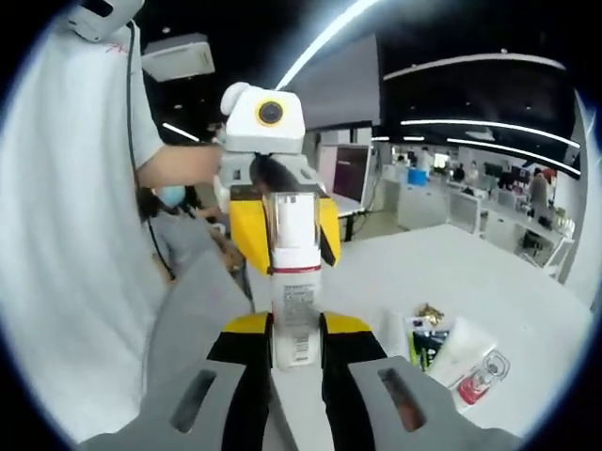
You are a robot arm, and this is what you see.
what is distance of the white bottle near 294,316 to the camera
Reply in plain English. About 101 millimetres from the camera.
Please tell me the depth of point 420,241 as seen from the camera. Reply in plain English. 762 millimetres, roughly.
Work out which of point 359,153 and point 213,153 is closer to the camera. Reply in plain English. Point 213,153 is closest.
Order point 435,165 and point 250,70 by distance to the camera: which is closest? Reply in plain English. Point 250,70, it seems.
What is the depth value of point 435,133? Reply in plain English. I'd estimate 3680 millimetres.
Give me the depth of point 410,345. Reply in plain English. 292 millimetres.
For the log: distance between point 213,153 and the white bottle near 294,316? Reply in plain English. ~278 millimetres
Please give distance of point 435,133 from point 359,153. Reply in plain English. About 4791 millimetres.
